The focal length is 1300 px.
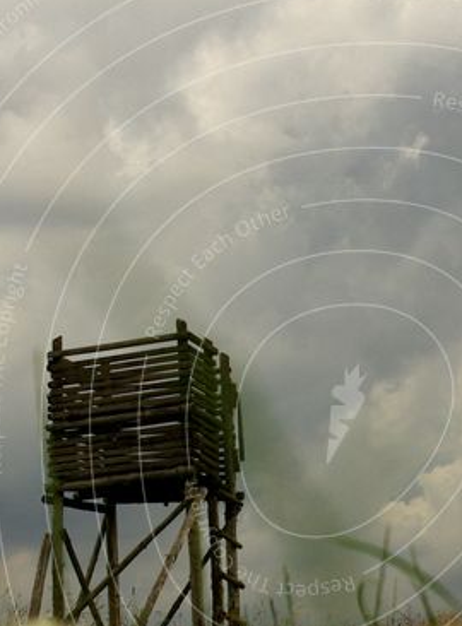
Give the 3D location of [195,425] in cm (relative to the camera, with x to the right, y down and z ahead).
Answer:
(-38, 121, 1403)

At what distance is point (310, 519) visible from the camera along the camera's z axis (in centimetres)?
388

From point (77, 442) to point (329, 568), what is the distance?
33.8 feet

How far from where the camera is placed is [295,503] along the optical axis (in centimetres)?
385

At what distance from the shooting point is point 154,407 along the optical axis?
13.8m

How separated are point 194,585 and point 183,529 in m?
1.38

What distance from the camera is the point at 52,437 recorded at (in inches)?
555

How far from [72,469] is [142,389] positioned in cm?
116

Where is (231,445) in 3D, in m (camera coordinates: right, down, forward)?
(0.01, 1.56, 15.28)

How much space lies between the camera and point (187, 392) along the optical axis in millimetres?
13709

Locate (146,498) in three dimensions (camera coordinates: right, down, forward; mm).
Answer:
(-953, 2082, 14573)

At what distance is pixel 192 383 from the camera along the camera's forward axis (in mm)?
13888

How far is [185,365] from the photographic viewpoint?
13.8 meters

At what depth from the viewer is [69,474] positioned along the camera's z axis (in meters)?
13.9

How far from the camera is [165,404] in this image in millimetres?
13746
